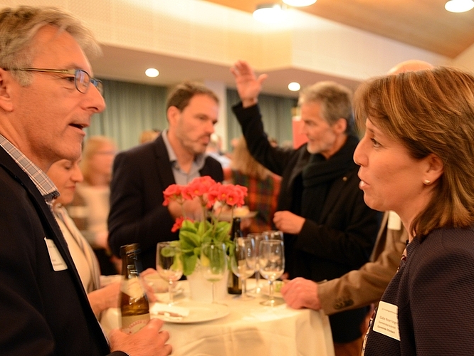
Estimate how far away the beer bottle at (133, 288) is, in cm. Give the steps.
Edges: (130, 243), (136, 332)
True size ≈ 27.6 cm
Size in the image = √((136 − 130)² + (332 − 243)²) = 89 px
Focal length ≈ 500 px
Distance from the camera = focal length × true size / size in the image = 500 × 27.6 / 89 = 155.1 cm
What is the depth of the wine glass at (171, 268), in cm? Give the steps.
Edges: (167, 241), (173, 304)
True size ≈ 24.1 cm
Size in the image = √((173 − 167)² + (304 − 241)²) = 63 px
Distance from the camera = focal length × true size / size in the image = 500 × 24.1 / 63 = 191.3 cm
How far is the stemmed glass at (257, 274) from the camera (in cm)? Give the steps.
Edges: (255, 233), (255, 295)
True size ≈ 24.9 cm
Size in the image = 295 − 233 = 62 px
Distance from the camera = focal length × true size / size in the image = 500 × 24.9 / 62 = 200.8 cm
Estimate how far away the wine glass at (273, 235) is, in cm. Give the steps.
Edges: (261, 234), (283, 236)
True size ≈ 9.3 cm
Size in the image = √((283 − 261)² + (236 − 234)²) = 22 px
Distance from the camera = focal length × true size / size in the image = 500 × 9.3 / 22 = 211.4 cm
